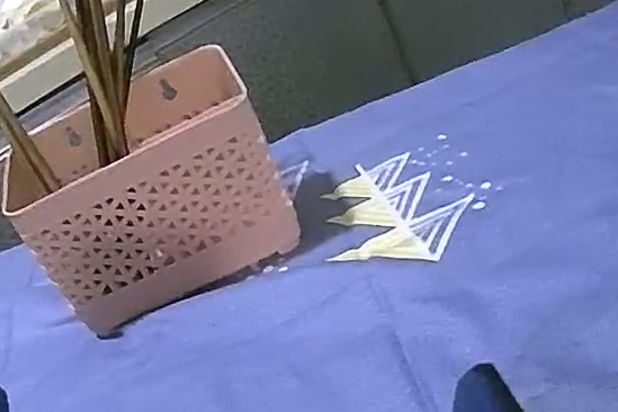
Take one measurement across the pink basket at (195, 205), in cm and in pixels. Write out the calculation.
Real span ~ 15.6 cm
Edge pixels: (27, 245), (265, 138)
Span in pixels = sqrt((265 - 27)**2 + (245 - 138)**2) = 261 px
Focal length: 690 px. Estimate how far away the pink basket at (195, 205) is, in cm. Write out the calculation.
Distance = focal length * real span / span in pixels = 690 * 15.6 / 261 = 41.2 cm
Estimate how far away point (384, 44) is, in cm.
108.2
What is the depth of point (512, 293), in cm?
31.4
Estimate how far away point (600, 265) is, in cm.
29.9
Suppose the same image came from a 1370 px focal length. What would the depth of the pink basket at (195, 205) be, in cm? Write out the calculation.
Distance = focal length * real span / span in pixels = 1370 * 15.6 / 261 = 81.9 cm
